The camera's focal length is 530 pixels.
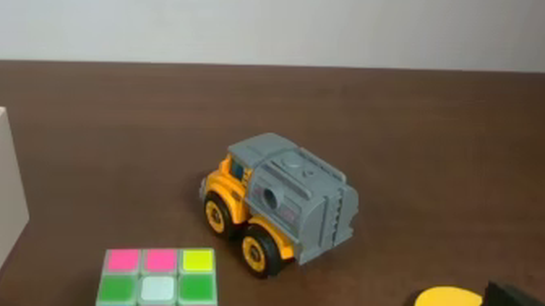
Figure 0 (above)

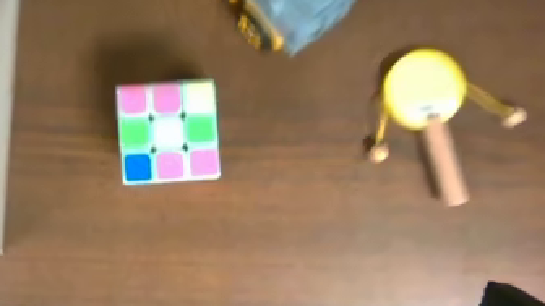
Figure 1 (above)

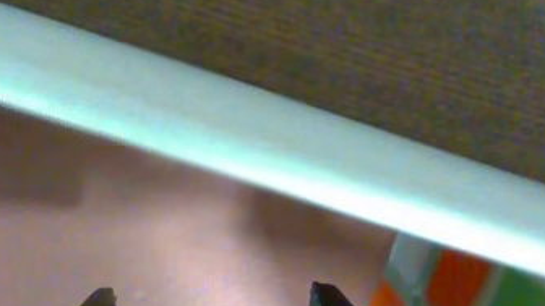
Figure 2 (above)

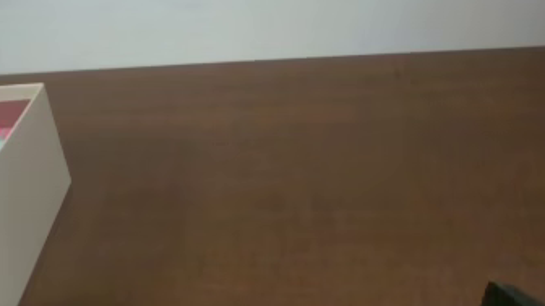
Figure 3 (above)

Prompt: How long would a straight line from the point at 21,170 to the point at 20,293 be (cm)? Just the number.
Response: 7.8

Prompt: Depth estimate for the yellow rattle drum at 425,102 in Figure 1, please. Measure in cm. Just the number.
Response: 36.2

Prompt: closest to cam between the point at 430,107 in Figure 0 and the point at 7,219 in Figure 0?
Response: point at 7,219 in Figure 0

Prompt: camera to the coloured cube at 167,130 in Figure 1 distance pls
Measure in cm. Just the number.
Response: 29.7

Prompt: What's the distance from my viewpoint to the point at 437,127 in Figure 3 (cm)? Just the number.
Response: 48.2

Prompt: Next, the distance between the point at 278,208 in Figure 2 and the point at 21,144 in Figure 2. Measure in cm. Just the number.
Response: 6.0

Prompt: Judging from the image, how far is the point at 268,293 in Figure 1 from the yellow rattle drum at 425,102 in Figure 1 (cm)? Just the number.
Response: 16.4

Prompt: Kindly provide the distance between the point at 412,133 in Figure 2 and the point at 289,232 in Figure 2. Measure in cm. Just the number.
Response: 3.5

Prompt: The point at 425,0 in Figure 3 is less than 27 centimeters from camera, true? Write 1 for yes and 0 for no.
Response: 0

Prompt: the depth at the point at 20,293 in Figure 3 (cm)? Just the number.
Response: 31.6

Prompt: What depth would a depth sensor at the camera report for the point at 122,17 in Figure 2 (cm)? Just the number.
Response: 11.0

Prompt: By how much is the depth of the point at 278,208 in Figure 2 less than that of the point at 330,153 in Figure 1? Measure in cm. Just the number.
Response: 24.3

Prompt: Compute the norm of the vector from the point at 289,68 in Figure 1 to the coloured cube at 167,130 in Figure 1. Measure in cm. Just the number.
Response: 10.5

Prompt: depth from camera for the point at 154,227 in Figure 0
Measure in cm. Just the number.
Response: 36.7

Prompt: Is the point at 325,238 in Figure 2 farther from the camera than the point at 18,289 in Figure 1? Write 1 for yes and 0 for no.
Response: 0

